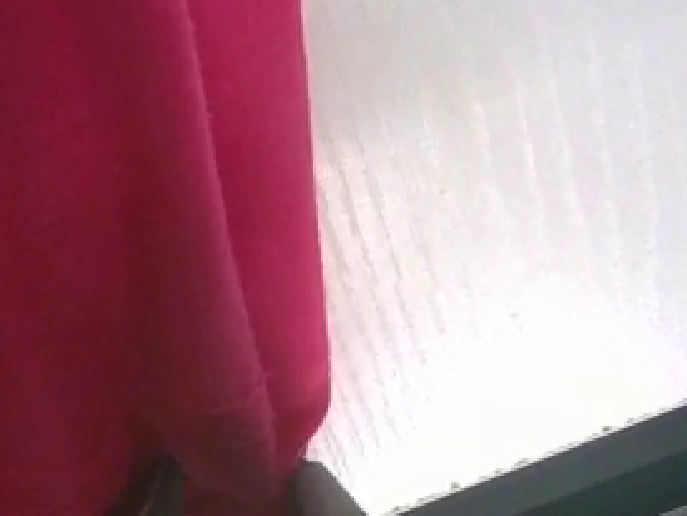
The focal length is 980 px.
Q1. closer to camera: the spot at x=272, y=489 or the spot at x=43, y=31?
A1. The spot at x=43, y=31 sits closer.

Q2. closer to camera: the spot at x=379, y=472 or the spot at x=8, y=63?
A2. The spot at x=8, y=63 sits closer.

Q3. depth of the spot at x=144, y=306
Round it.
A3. Close to 12 cm.

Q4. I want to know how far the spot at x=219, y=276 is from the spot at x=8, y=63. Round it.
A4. Roughly 3 cm.

